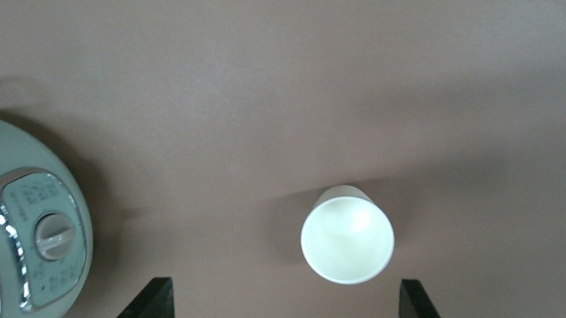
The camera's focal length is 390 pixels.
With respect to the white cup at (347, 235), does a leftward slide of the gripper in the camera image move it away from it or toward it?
away from it
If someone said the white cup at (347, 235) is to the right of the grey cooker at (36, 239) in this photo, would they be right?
yes
